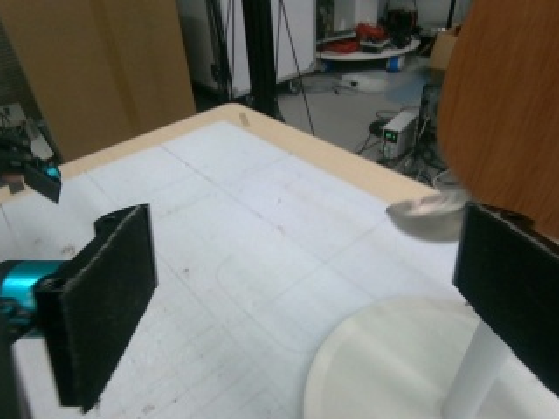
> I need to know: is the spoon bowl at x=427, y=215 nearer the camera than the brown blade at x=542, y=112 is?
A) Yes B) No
B
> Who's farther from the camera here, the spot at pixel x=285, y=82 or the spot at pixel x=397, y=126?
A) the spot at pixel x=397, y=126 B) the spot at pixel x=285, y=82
B
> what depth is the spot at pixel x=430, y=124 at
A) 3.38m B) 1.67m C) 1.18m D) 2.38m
B
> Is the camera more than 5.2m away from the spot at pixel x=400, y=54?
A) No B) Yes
A
